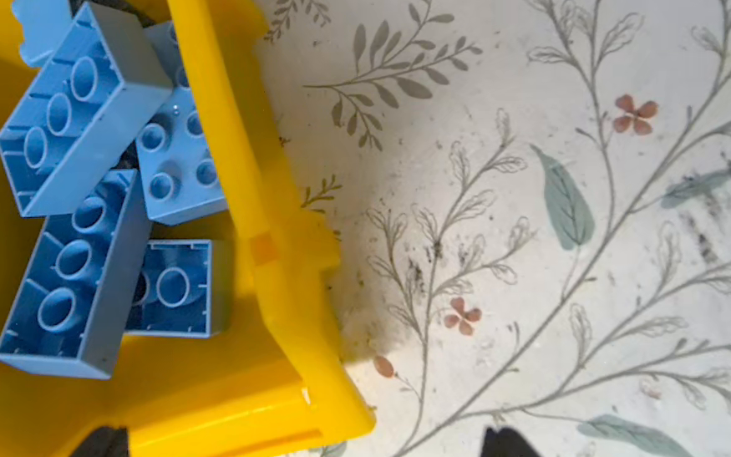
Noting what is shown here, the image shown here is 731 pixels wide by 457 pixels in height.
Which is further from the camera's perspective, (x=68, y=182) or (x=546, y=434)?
(x=546, y=434)

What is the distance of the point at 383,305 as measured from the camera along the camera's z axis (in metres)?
0.216

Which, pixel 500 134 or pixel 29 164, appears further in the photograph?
pixel 500 134

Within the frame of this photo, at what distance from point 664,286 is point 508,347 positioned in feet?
0.176

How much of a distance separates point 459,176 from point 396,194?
0.024 m

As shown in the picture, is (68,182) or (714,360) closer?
(68,182)

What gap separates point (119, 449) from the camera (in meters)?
0.096

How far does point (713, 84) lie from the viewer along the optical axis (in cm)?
19.7

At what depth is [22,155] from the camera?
17.8cm

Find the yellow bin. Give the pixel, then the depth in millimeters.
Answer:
[222,93], 147 millimeters

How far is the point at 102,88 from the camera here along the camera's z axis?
0.161m

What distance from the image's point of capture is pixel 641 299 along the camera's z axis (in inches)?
7.90

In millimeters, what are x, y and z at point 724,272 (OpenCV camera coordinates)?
(114, 11, 196)

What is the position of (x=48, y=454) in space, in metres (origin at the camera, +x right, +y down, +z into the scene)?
(-0.108, 0.070, 0.193)

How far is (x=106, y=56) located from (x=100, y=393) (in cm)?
12.8

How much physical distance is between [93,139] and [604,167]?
0.558 feet

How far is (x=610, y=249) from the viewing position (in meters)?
0.202

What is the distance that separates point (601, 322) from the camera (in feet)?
0.665
